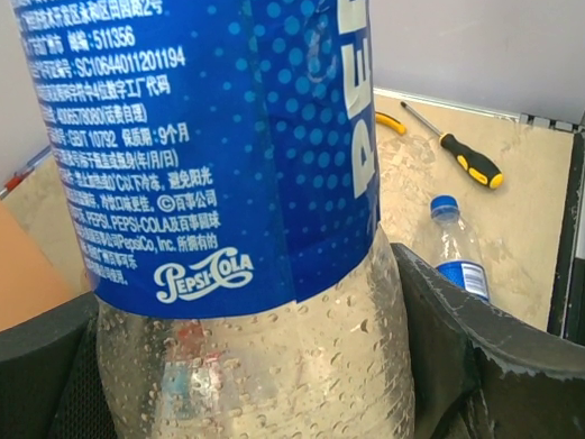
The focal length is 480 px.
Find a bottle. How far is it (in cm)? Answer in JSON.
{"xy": [190, 1], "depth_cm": 6.1}
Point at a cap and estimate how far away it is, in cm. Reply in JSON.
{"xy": [441, 202], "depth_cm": 53.8}
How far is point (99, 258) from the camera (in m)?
0.079
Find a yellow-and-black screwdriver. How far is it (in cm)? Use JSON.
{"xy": [481, 168], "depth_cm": 58.8}
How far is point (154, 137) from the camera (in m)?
0.067
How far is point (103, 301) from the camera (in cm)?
8.5
